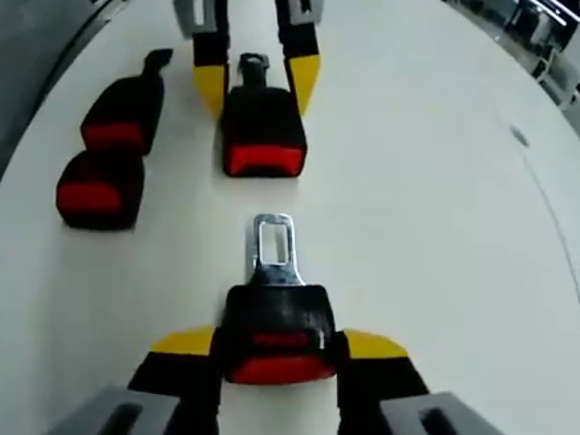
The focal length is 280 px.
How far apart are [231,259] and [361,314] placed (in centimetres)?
7.8

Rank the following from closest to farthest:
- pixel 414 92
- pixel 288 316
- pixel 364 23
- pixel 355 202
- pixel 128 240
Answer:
1. pixel 288 316
2. pixel 128 240
3. pixel 355 202
4. pixel 414 92
5. pixel 364 23

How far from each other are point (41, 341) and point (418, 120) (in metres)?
0.349

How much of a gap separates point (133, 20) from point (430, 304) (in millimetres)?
468

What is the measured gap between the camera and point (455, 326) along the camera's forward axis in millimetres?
152

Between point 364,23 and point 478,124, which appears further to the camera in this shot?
point 364,23

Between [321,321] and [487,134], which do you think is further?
[487,134]

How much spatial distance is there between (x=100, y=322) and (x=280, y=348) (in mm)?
95

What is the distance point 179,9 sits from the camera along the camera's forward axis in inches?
5.01

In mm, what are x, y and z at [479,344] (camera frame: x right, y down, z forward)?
(134, 88, 148)

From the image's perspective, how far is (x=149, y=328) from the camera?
0.396 ft

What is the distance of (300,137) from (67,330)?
17.5 cm

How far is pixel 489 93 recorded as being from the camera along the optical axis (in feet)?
1.192

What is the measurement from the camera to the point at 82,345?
10.6cm

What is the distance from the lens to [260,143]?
15.5 centimetres

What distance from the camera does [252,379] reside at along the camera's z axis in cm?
10.4

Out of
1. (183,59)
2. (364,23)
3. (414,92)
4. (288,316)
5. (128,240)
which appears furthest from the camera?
(364,23)

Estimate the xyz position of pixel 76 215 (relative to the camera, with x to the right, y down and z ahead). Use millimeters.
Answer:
(-116, 0, 122)

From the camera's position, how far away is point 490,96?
1.176ft

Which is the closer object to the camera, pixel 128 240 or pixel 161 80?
pixel 128 240

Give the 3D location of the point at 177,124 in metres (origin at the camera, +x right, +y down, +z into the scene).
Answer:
(-0.083, -0.070, 0.189)

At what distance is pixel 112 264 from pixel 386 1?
78.9 centimetres

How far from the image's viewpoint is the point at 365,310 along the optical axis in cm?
14.8
